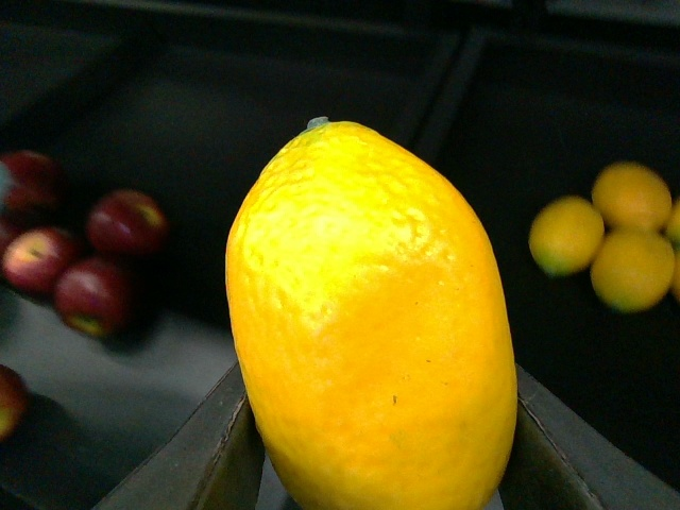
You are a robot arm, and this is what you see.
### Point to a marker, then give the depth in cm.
can't see any marker

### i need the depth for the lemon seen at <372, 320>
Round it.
around 6 cm

